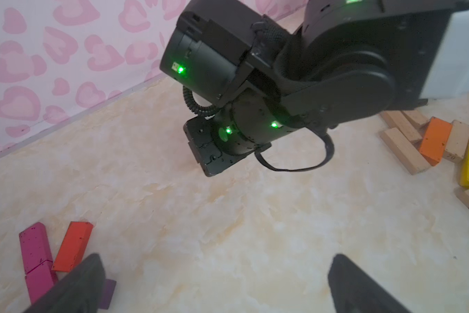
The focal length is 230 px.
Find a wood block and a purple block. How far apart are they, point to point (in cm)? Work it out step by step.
Wood block: pixel (413, 161), depth ~ 35.6 cm
Purple block: pixel (35, 246), depth ~ 32.6 cm
Gap across the image ~ 56.7 cm
Depth gap = 35.6 - 32.6 = 3.0 cm
Distance = sqrt(gap across the image**2 + depth gap**2) = sqrt(56.7**2 + 3.0**2) = 56.8 cm
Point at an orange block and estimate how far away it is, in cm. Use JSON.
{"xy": [432, 148], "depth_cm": 36.5}
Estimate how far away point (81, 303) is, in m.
0.081
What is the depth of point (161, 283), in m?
0.300
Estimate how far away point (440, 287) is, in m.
0.277
